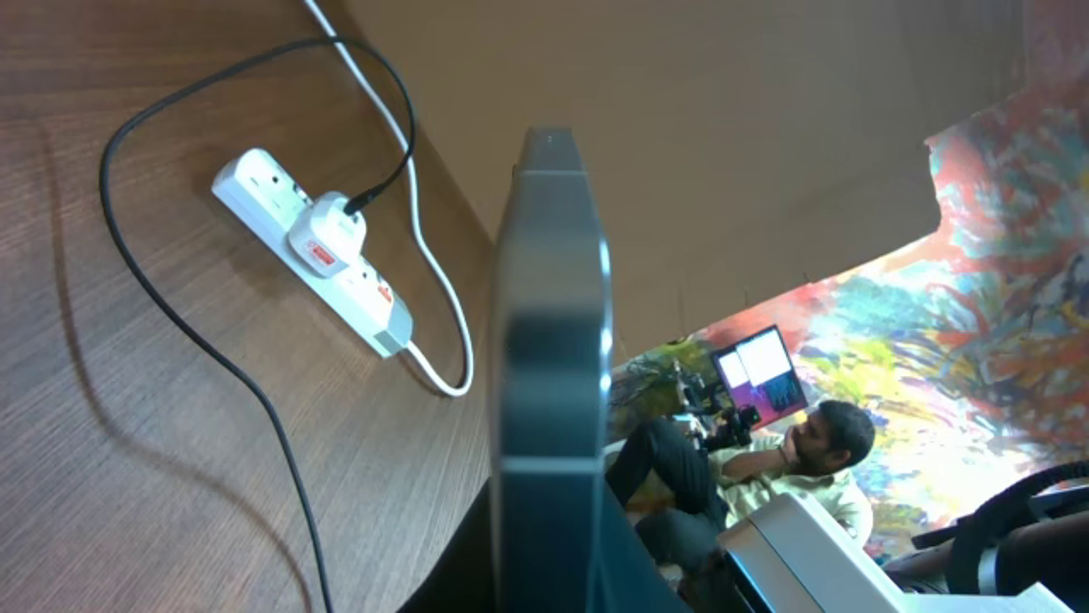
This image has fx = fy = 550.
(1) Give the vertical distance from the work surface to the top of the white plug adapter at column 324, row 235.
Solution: 5.9 cm
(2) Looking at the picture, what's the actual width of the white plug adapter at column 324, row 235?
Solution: 5.1 cm
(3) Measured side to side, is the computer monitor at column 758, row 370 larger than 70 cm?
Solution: no
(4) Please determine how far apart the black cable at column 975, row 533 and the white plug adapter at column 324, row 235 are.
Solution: 42.1 cm
